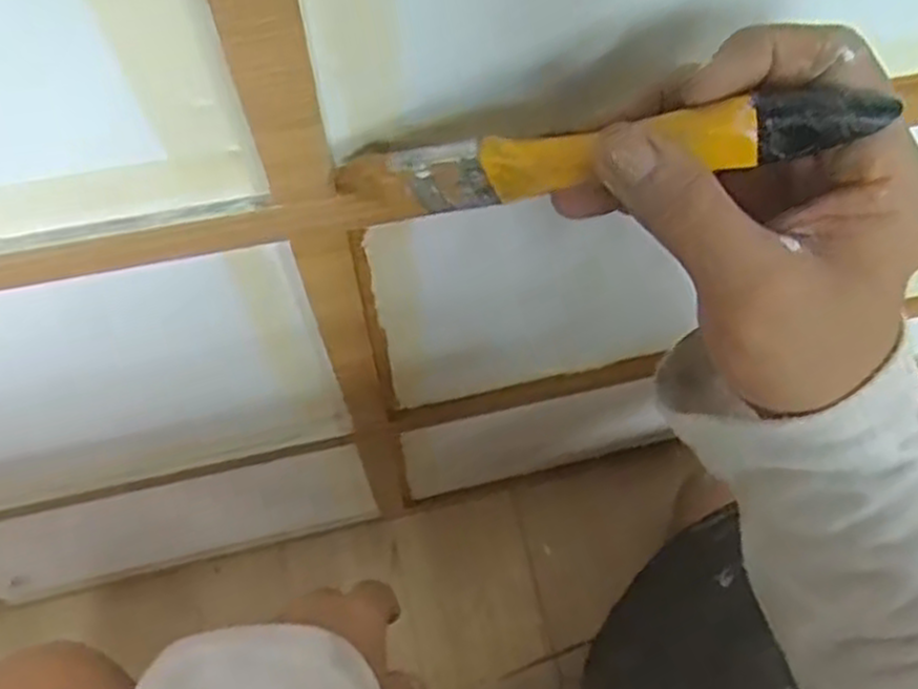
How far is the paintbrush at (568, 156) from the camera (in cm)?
23.3
